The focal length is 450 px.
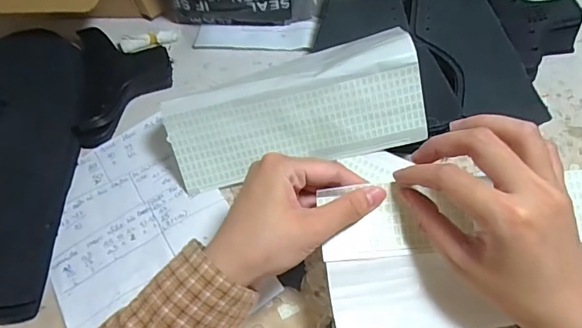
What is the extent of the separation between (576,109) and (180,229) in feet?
1.200

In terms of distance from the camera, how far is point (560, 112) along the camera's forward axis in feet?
1.353

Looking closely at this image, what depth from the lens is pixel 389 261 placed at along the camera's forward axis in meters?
0.294

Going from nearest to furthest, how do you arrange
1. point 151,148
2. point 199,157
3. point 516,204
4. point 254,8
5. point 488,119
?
point 516,204 < point 488,119 < point 199,157 < point 151,148 < point 254,8

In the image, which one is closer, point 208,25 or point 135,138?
point 135,138

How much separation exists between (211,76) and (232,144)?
0.120 meters

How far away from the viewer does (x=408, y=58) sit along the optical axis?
0.335 m

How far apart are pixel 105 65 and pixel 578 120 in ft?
1.470

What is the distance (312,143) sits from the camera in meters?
0.371

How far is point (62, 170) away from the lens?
1.325ft

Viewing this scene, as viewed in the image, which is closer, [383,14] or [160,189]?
[160,189]

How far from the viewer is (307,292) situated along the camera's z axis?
33.6cm

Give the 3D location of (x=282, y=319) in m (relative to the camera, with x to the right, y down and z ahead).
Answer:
(-0.006, 0.112, 0.329)

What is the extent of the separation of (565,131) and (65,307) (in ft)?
1.438

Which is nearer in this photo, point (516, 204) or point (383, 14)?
point (516, 204)

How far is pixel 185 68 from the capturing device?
0.470m

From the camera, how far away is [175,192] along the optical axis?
390 millimetres

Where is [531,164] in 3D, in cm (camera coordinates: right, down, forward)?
(12.9, 0.0, 24.3)

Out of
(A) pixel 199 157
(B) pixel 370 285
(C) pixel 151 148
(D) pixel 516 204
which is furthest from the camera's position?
(C) pixel 151 148

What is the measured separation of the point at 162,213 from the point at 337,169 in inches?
6.57

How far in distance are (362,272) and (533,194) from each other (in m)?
0.111

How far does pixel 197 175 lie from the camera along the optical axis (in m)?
0.382

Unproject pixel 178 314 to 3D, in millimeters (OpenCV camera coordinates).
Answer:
(-63, 84, 255)
